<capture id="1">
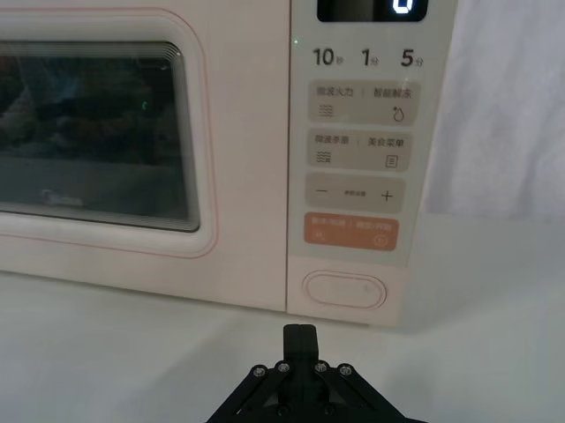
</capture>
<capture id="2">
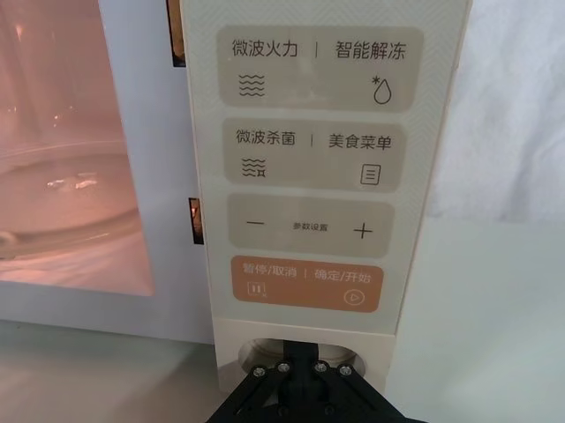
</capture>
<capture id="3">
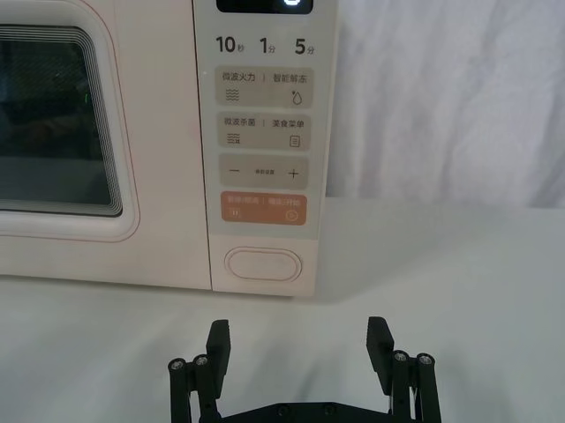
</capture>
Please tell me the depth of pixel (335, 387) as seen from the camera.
Around 217 millimeters
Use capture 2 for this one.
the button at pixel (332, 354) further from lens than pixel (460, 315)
No
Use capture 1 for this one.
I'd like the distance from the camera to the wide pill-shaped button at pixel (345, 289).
Around 241 millimeters
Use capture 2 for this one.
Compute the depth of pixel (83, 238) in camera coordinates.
Around 238 millimeters
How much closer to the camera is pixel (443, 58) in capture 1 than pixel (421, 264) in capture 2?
130 millimeters
